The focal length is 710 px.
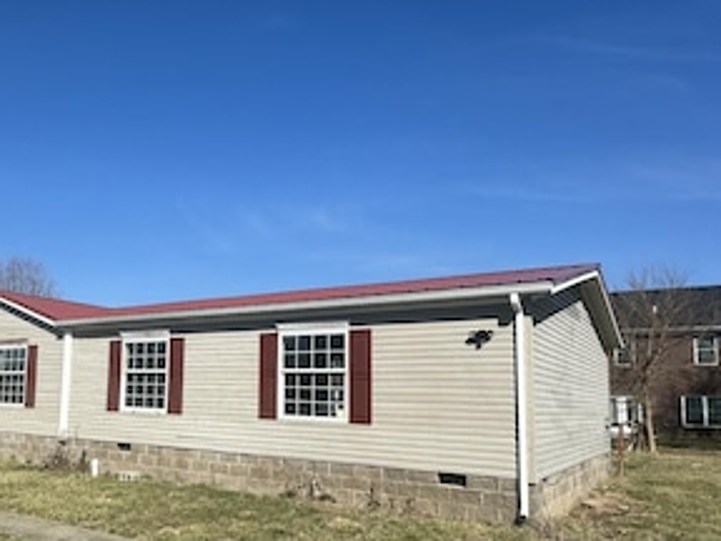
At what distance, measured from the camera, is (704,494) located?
51.1ft

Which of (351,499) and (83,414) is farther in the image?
(83,414)

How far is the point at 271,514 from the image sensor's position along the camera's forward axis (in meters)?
10.6

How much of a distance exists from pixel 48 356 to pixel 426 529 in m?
10.2

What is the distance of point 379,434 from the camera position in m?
12.0

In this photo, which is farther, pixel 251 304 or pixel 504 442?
pixel 251 304

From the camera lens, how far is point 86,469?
1446cm

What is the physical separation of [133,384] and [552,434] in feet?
26.7

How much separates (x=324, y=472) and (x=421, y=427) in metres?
1.88

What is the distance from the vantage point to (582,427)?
1530 cm

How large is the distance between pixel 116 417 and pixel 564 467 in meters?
8.77

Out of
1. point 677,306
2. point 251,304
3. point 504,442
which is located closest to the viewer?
point 504,442

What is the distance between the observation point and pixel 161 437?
13892 mm

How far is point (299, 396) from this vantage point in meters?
12.8

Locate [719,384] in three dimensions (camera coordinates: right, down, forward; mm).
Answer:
(15189, 5356, 35950)

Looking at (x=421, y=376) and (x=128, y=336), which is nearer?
(x=421, y=376)

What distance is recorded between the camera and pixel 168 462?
1366cm

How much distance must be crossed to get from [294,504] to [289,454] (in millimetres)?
1100

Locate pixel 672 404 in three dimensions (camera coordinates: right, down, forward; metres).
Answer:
(13.55, 6.41, 36.44)

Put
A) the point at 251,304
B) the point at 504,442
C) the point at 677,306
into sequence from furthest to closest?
the point at 677,306
the point at 251,304
the point at 504,442

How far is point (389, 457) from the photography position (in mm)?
11821

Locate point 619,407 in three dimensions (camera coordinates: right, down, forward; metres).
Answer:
(8.62, 4.99, 27.52)

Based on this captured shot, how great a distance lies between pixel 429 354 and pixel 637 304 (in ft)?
84.6
